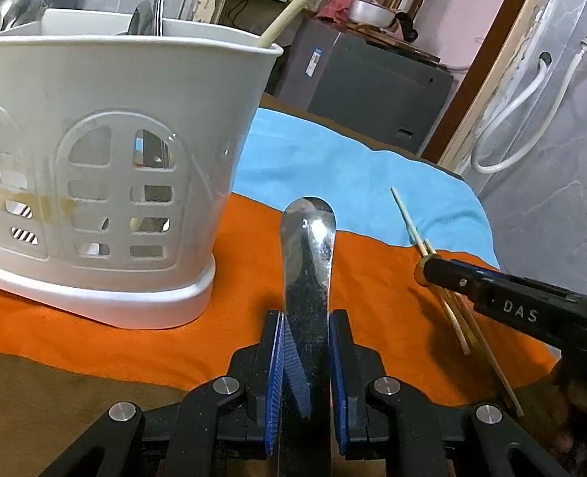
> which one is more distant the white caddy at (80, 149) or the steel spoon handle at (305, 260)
The steel spoon handle.
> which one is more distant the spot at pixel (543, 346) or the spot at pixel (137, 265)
The spot at pixel (543, 346).
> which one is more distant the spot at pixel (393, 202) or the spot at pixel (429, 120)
The spot at pixel (429, 120).
